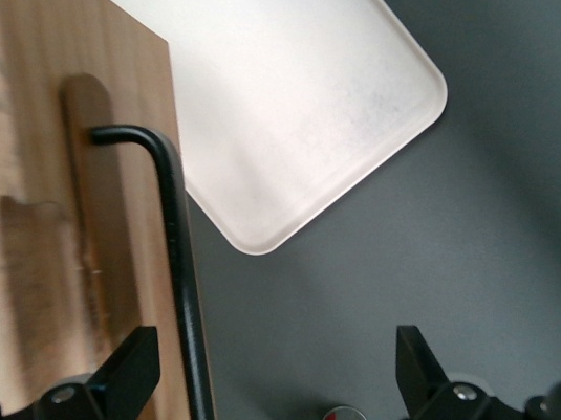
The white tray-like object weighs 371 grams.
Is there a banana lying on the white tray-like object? No, there isn't.
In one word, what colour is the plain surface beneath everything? Grey
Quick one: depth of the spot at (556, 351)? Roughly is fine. 41 centimeters
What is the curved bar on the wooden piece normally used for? It is a handle, used for gripping and pulling something open or moving it.
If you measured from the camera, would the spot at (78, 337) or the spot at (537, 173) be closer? The spot at (78, 337)
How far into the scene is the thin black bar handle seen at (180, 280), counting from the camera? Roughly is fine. 16 centimeters
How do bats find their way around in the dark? Many bats use echolocation, making high-pitched calls and listening for the echoes.
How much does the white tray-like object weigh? The white tray-like object weighs 371 grams.
